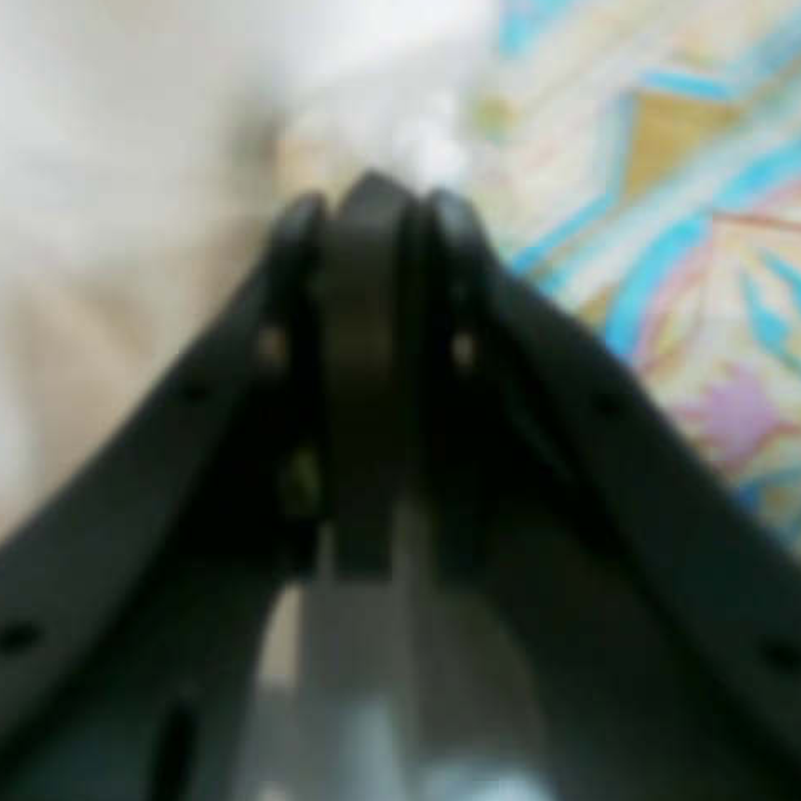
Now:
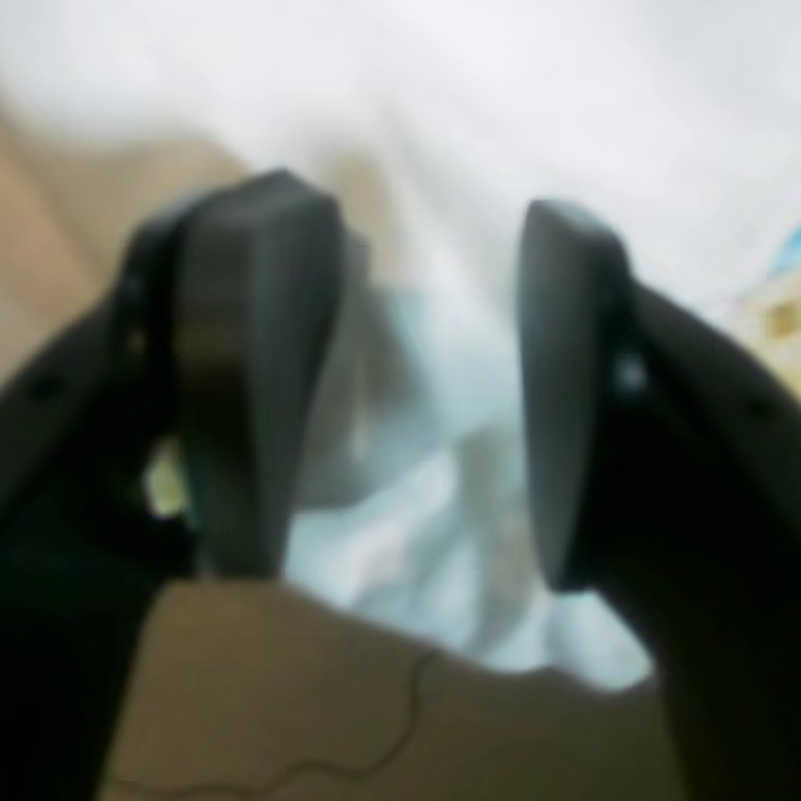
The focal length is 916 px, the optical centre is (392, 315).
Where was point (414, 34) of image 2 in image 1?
out of view
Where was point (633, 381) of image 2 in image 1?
on the gripper
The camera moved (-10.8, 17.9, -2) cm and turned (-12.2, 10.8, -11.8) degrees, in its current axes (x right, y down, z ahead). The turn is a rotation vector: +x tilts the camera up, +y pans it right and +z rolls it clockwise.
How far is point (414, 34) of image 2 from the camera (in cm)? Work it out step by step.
Same point in image 1: out of view, so can't triangulate
Estimated depth ≈ 18.5 cm
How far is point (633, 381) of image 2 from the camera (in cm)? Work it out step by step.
Same point in image 1: it moves with the camera, so can't triangulate
Estimated depth ≈ 8.6 cm
